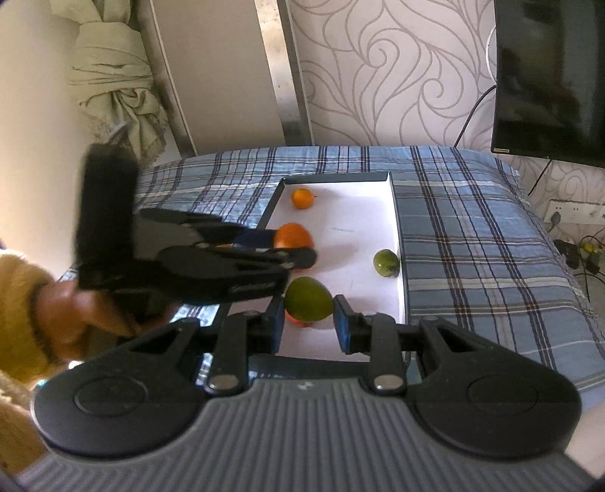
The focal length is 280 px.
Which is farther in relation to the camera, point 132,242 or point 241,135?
point 241,135

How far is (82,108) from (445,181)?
898mm

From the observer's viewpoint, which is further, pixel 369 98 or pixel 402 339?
pixel 369 98

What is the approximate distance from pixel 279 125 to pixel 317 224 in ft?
1.228

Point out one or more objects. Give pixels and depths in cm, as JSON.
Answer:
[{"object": "knotted curtain", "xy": [117, 76], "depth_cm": 51.0}, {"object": "green fruit", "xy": [309, 298], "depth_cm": 14.2}, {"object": "tray", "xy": [359, 212], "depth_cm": 41.1}]

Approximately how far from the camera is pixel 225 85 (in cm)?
61.8

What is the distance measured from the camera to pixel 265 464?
0.033 m

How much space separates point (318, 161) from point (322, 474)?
21.95 inches

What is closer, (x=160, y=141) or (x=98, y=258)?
(x=98, y=258)

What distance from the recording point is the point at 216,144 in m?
0.739

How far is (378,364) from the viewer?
0.064 metres

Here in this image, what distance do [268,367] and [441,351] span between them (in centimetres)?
19.6

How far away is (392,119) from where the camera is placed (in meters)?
0.642

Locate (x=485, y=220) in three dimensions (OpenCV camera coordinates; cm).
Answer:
(26.3, -1.9, 35.4)

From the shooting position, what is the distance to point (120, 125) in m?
0.573

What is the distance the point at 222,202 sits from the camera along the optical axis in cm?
51.0

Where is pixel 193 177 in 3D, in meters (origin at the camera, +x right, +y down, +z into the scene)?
(-0.260, -0.127, 0.604)

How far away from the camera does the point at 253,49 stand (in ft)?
1.793
